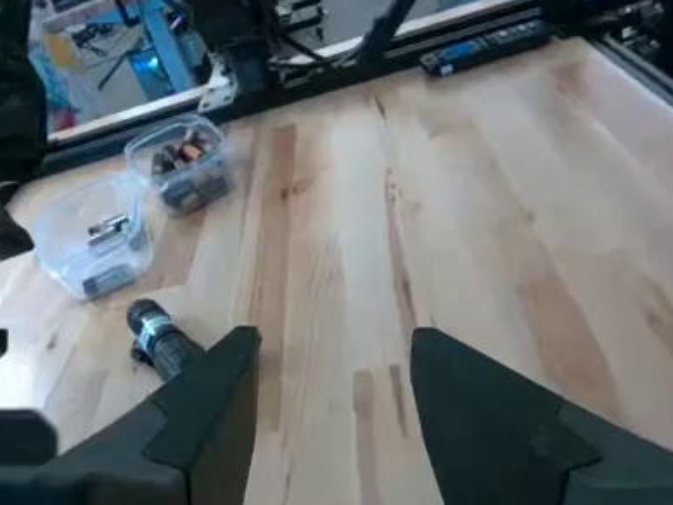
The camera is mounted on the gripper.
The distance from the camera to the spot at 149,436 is 63 mm.
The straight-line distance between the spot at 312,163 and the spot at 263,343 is 239 mm.
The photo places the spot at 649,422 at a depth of 265 mm.
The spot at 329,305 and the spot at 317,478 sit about 128 mm from each other.
